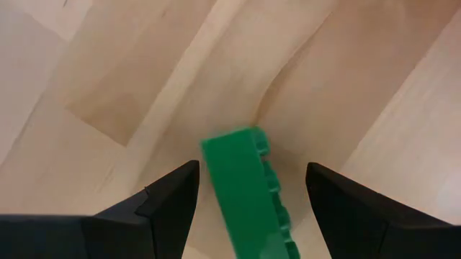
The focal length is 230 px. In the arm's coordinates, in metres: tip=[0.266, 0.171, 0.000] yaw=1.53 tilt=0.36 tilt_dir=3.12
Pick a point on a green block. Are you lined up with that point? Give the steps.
Green block: pixel (245, 188)
Going straight down, the gripper lands at: (254, 172)
Gap right in the picture: about -0.004 m
Gap up in the picture: about -0.006 m
Picture right, in the arm's axes = (cos(yaw), sin(yaw)) = (cos(1.53), sin(1.53)) = (0.041, 0.999)
Picture up, in the arm's axes = (-sin(yaw), cos(yaw)) = (-0.999, 0.041)
Move = gap right * picture right + gap up * picture up = -0.004 * (0.041, 0.999) + (-0.006) * (-0.999, 0.041) = (0.006, -0.004) m
New position = tip + move = (0.266, 0.171) + (0.006, -0.004) = (0.272, 0.167) m
Distance to move = sqrt(0.006^2 + (-0.004)^2) = 0.007 m
Lined up (within 0.02 m)? 0.007 < 0.02, so yes
